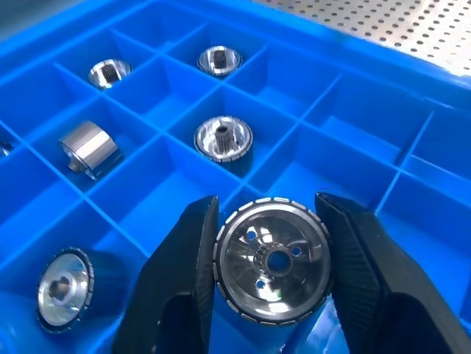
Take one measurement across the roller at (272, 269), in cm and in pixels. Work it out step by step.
Actual size: about 3.5 cm
Edge pixels: (272, 198), (272, 325)
Size in pixels = 325 - 198 = 127 px
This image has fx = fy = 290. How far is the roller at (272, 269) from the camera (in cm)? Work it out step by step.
Depth = focal length * actual size / size in pixels = 290 * 3.5 / 127 = 8.0 cm
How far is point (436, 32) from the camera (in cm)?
28.5
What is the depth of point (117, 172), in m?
0.149
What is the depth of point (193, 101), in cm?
20.9
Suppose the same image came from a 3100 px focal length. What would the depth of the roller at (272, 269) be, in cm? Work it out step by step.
Depth = focal length * actual size / size in pixels = 3100 * 3.5 / 127 = 85.4 cm
